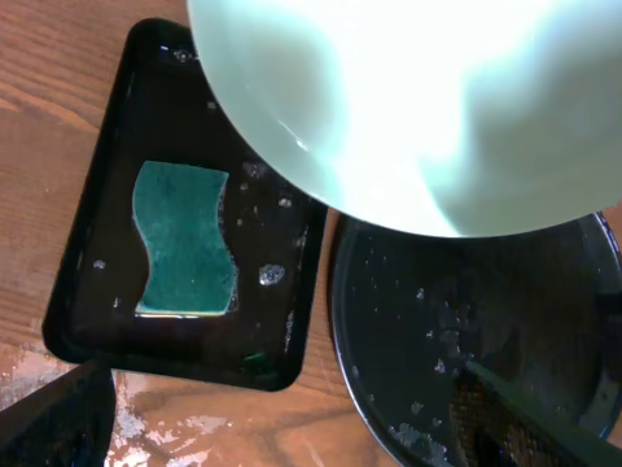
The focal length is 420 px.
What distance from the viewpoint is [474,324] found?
0.427 metres

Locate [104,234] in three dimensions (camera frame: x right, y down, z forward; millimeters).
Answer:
(-162, 1, 319)

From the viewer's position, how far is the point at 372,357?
1.252 ft

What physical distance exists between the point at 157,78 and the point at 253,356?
0.247m

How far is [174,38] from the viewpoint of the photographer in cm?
33.9

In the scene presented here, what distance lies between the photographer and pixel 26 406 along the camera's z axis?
0.067 m

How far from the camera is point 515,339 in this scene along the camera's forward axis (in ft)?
1.446

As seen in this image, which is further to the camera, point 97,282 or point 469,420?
point 97,282

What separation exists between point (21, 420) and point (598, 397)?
1.797 ft

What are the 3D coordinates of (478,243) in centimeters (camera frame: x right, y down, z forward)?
(17.1, 1.0, 44.2)

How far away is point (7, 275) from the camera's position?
0.296m

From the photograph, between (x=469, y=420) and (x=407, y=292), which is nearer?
(x=469, y=420)

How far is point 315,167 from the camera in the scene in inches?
7.72

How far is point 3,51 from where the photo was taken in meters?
0.318

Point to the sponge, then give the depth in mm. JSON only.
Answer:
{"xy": [180, 236], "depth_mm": 320}

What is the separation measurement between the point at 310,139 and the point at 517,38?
8.8 centimetres

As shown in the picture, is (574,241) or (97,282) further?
(574,241)

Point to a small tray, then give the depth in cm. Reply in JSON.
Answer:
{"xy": [257, 339], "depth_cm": 34.8}

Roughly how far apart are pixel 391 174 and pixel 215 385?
0.771 feet
